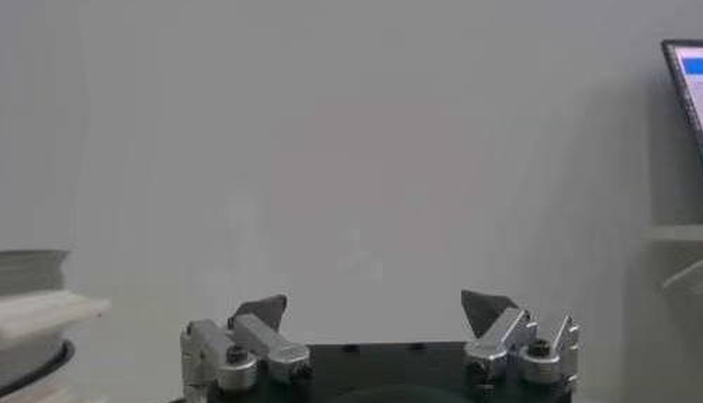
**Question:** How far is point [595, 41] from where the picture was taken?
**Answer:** 59.8 cm from the camera.

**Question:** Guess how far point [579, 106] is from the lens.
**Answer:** Roughly 59.1 cm from the viewpoint.

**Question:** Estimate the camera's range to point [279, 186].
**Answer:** About 57.2 cm from the camera.

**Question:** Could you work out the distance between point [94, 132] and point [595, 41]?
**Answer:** Around 64.5 cm, point to point.

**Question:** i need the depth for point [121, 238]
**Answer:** About 56.5 cm.

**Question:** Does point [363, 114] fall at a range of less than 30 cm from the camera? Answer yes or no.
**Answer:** no

